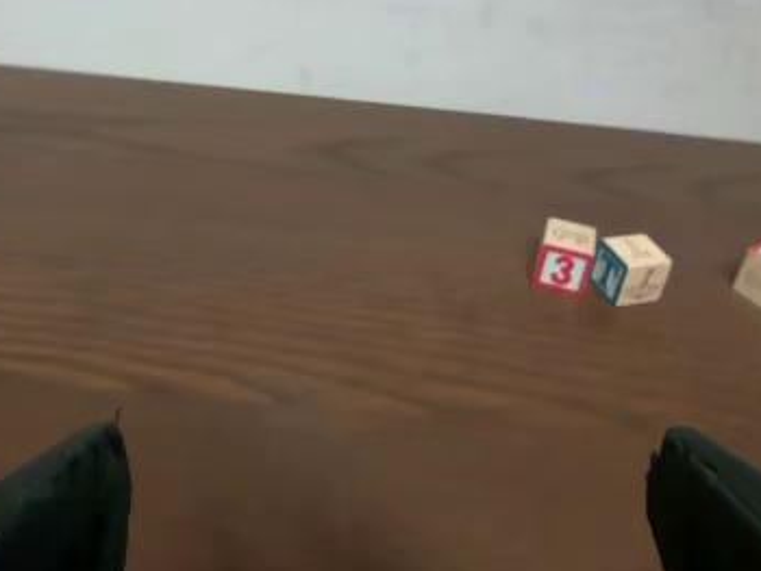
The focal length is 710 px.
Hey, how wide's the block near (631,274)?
4.0 centimeters
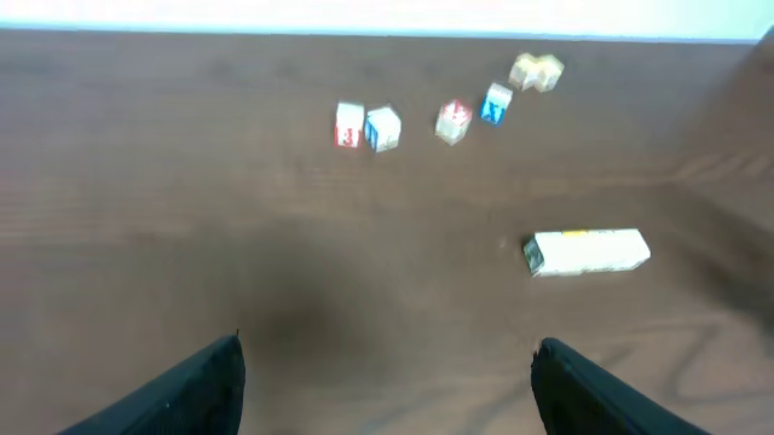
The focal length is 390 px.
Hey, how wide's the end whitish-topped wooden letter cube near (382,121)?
4.2 centimeters
